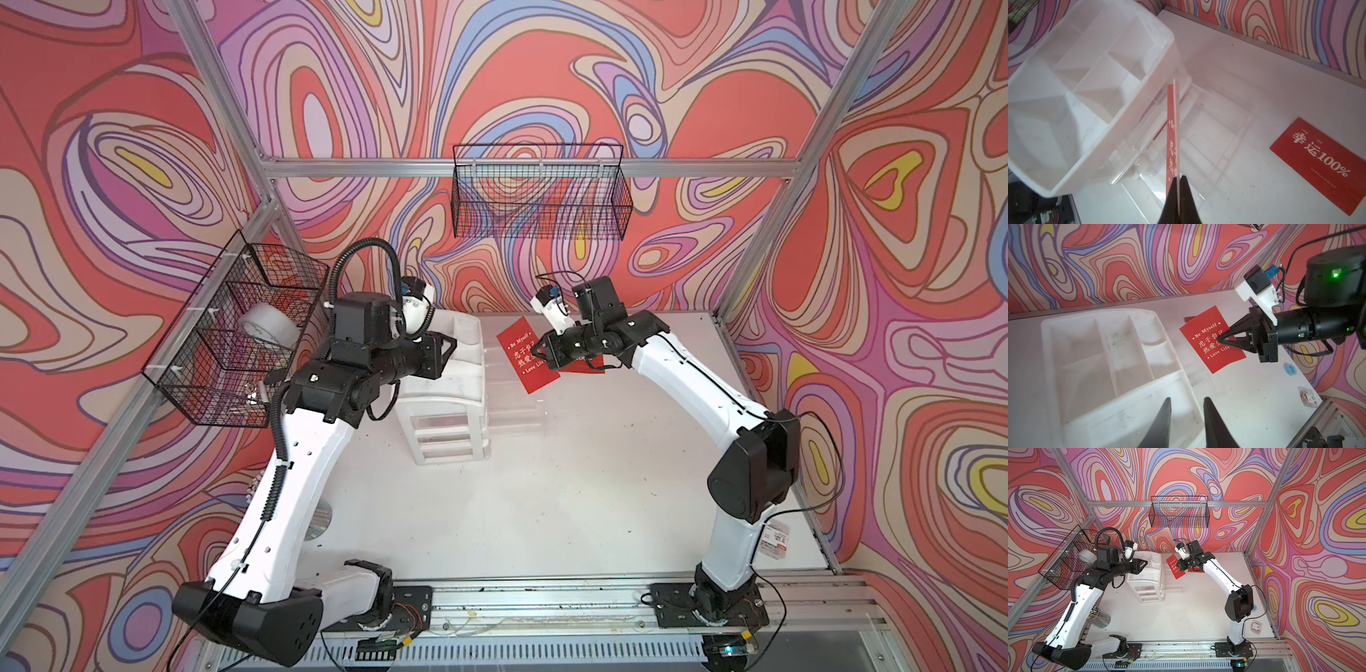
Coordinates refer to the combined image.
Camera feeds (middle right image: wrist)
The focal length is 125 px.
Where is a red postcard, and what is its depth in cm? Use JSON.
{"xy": [1219, 361], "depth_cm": 31.0}
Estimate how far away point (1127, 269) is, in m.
0.466
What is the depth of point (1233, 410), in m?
0.454
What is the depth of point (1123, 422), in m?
0.191
